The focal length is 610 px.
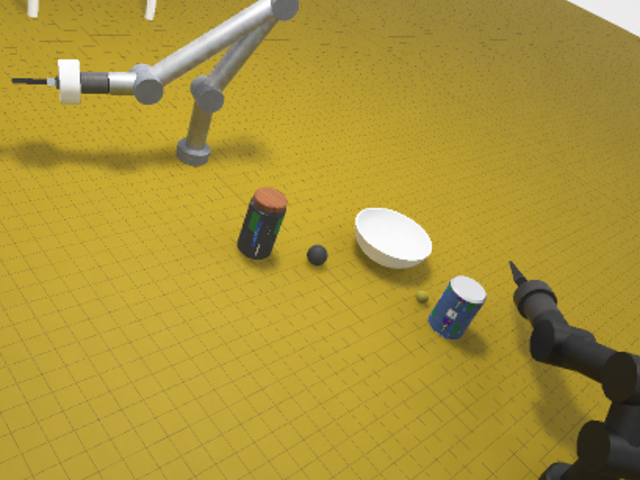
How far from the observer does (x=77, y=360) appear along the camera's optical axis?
0.888 meters

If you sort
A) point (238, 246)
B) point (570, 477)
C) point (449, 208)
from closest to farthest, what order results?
point (570, 477)
point (238, 246)
point (449, 208)

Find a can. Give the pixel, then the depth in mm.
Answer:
[457,307], 1153 mm

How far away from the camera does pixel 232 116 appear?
163.2 cm

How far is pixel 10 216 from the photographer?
1.069 meters

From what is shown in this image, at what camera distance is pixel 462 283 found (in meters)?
1.170

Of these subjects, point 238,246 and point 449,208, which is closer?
point 238,246

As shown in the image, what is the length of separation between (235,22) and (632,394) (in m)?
0.952

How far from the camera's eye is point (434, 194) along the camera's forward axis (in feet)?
5.436

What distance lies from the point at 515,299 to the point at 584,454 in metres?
0.355

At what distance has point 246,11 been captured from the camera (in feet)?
3.983

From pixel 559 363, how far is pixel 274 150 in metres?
0.855

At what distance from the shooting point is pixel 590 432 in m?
0.912

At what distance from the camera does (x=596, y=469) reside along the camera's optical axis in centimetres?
88.0

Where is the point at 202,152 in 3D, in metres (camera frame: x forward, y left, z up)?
(1.375, 0.268, 0.200)

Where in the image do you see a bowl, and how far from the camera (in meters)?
(391, 238), 1.396 meters

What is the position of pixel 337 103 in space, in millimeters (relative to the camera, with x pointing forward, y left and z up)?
(1923, -54, 432)

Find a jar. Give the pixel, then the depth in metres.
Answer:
[262, 222], 1.137 metres

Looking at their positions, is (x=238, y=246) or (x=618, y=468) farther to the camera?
(x=238, y=246)

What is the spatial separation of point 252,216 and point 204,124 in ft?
1.037
